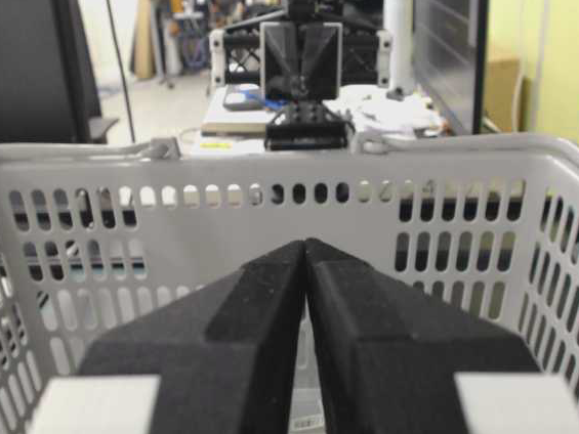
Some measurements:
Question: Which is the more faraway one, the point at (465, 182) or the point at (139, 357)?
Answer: the point at (465, 182)

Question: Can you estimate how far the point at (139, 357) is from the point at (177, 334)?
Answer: 7 millimetres

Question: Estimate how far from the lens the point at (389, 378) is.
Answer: 78 millimetres

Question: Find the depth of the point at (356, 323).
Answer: 93 millimetres

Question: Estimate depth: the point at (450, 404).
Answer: 77 millimetres

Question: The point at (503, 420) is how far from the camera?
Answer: 75 millimetres

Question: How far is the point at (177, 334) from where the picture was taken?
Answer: 87 millimetres

